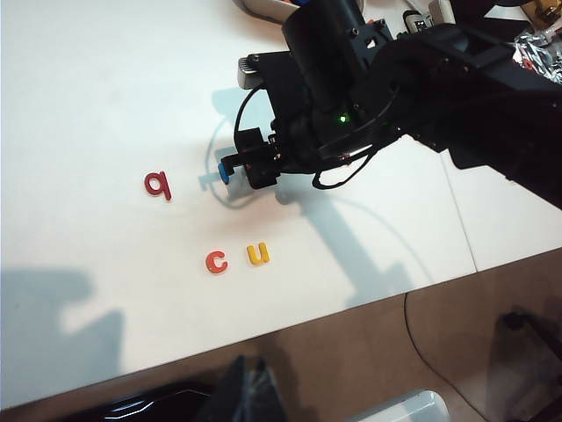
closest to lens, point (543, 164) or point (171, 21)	Point (543, 164).
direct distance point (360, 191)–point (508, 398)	57.2 inches.
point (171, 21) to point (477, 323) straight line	60.6 inches.
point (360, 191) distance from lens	21.4 inches.
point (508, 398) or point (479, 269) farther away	Point (508, 398).
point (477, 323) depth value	61.6 inches.
